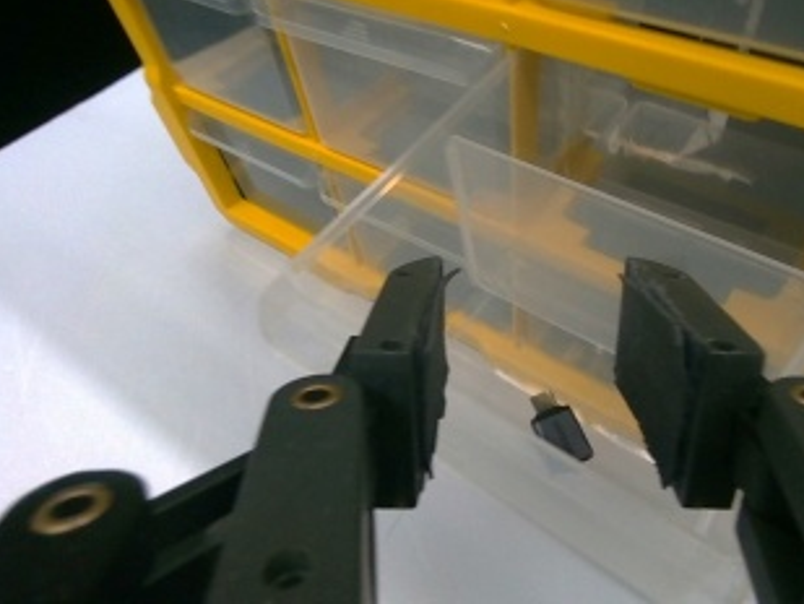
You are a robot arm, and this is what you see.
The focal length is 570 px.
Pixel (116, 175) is 0 millimetres above the tabletop.
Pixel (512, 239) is 160 millimetres above the tabletop.
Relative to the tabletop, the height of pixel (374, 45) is 191 millimetres.
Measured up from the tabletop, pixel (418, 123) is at 155 millimetres.
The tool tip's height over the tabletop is 203 millimetres.
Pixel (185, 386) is 0 millimetres above the tabletop.
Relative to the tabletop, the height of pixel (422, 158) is 190 millimetres.
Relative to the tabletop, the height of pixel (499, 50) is 199 millimetres.
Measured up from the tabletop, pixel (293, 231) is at 21 millimetres.
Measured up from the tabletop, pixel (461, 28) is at 204 millimetres.
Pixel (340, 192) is 94 millimetres above the tabletop.
